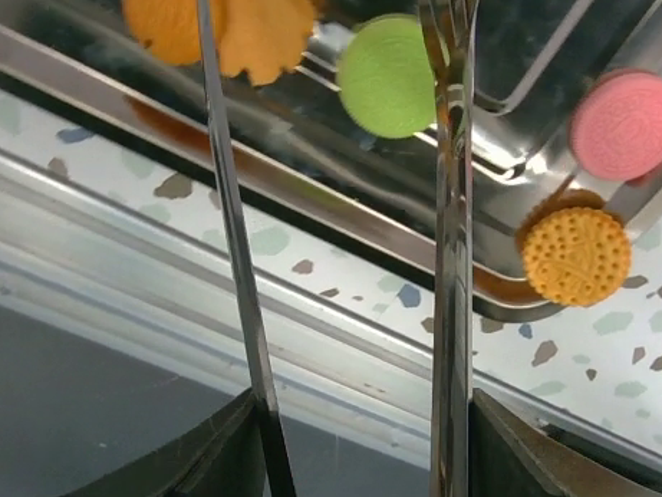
What's the distance between the gripper's fingertips and the pink disc, in meters?
0.171m
